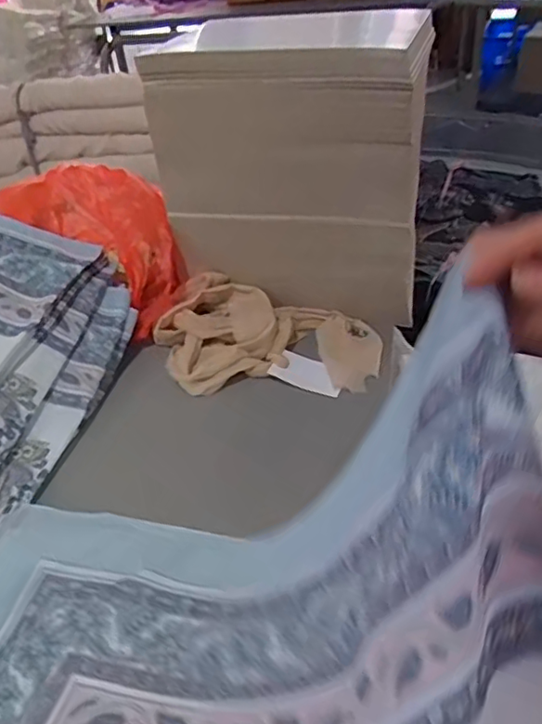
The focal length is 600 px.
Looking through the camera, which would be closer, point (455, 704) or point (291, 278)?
point (455, 704)

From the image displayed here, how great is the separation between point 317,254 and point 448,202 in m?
1.162

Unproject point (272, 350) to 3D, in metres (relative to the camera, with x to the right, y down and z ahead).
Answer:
(0.002, -0.013, 0.674)

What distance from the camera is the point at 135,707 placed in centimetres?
40.2

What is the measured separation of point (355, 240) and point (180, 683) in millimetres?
456

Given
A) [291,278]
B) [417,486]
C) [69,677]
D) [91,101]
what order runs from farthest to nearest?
[91,101]
[291,278]
[69,677]
[417,486]

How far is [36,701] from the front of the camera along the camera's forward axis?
1.335 feet

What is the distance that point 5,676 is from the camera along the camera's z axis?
0.421 metres

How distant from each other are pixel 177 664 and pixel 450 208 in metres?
1.496

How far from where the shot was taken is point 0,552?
0.490 meters

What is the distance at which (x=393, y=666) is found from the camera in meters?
0.274

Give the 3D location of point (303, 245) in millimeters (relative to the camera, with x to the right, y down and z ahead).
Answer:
(37, -131, 669)

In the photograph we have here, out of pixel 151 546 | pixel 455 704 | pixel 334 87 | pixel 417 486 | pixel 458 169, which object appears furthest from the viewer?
pixel 458 169

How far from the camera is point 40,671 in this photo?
1.398 feet

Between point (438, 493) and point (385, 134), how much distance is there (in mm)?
439

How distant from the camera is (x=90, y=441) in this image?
2.152ft

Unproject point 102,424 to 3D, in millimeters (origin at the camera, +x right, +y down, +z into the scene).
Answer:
(-188, 69, 669)

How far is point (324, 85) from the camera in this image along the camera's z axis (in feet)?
1.882

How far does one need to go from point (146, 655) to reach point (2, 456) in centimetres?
24.3

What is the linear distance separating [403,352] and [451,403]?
1.718 feet

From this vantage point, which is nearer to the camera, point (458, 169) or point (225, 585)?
point (225, 585)

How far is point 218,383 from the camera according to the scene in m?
0.648

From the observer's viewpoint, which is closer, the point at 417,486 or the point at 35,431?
the point at 417,486
